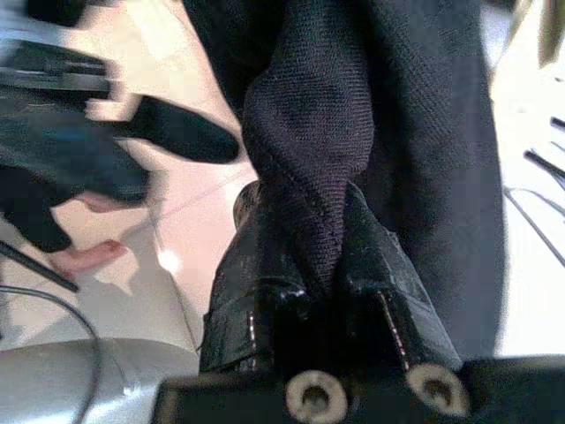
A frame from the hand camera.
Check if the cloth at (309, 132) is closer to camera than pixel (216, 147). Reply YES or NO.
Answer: YES
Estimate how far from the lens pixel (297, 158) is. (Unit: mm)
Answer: The camera is 64 mm from pixel (297, 158).
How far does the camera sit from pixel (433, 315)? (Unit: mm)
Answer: Somewhere near 59 mm.
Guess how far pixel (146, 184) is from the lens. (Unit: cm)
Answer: 12 cm.
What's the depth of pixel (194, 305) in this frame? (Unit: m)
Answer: Estimated at 0.92 m.
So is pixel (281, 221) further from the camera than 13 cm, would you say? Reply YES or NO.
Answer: NO
